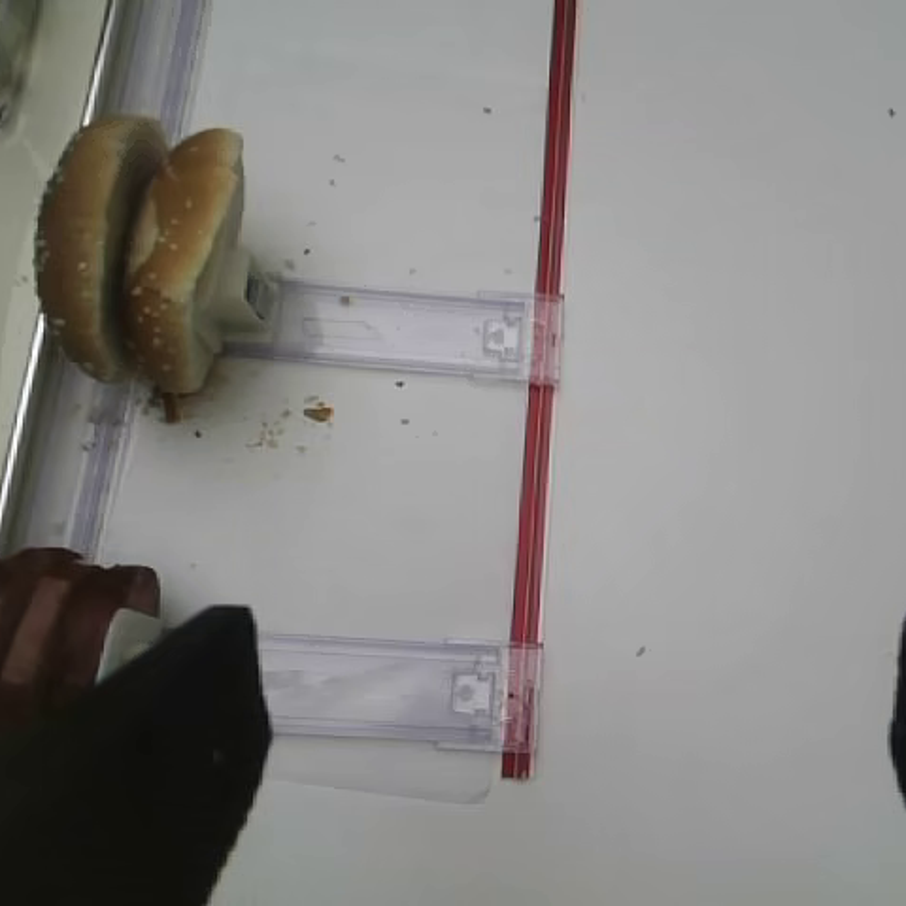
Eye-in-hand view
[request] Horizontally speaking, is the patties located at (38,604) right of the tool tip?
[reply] No
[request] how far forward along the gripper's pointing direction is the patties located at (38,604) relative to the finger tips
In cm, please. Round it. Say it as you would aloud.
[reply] Fourteen centimetres
